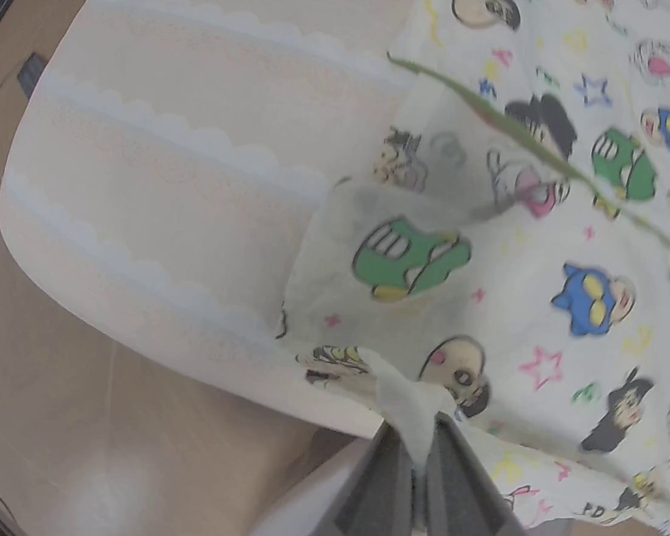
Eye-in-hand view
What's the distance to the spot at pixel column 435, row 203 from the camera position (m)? 0.146 metres
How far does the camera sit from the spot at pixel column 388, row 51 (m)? 0.155 metres
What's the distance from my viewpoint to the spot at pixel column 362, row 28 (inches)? 6.2 inches
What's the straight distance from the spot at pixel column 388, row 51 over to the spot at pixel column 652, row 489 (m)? 0.364 metres
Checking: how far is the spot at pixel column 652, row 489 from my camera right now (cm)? 13.1 centimetres
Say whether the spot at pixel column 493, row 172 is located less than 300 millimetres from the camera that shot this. yes
